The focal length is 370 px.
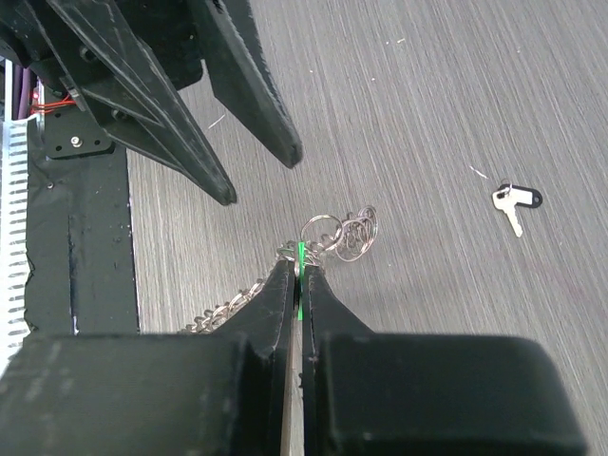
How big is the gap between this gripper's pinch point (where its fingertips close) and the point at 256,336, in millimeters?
74

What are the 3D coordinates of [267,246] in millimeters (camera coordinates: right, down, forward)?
(-38, 19, 375)

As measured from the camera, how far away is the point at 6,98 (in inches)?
16.19

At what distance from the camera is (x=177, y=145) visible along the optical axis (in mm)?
150

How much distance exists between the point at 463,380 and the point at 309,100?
419 millimetres

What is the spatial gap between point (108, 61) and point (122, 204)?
0.282m

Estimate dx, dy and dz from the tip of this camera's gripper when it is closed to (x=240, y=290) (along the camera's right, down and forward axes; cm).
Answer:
(-6.0, 4.3, 21.3)

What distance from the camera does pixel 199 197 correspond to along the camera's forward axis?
38.6 centimetres

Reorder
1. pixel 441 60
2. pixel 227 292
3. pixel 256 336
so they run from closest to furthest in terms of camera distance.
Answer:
pixel 256 336
pixel 227 292
pixel 441 60

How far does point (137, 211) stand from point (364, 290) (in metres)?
0.244

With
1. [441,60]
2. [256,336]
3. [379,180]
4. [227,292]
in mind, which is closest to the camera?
[256,336]

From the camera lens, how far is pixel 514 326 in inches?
14.26

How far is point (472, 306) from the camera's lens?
1.200 feet

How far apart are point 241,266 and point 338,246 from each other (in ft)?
0.324

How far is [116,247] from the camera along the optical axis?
0.369 m

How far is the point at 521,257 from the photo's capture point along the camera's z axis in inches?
14.98

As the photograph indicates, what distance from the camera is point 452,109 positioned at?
1.385 feet

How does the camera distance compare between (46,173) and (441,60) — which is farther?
(441,60)

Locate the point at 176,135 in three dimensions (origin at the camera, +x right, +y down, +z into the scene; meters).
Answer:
(-0.050, -0.035, 0.143)

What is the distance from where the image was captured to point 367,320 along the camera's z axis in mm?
359

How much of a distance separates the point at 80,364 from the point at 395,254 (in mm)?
362

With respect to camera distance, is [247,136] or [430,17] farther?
[430,17]

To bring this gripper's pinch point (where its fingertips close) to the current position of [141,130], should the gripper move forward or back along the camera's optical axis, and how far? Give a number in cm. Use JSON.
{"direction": "forward", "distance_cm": 2.4}

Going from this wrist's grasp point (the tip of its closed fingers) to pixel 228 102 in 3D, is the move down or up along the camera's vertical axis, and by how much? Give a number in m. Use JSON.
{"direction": "up", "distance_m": 0.079}

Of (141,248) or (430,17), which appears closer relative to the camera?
(141,248)

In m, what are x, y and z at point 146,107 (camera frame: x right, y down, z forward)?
(-0.062, -0.046, 0.143)

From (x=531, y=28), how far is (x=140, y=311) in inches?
21.91
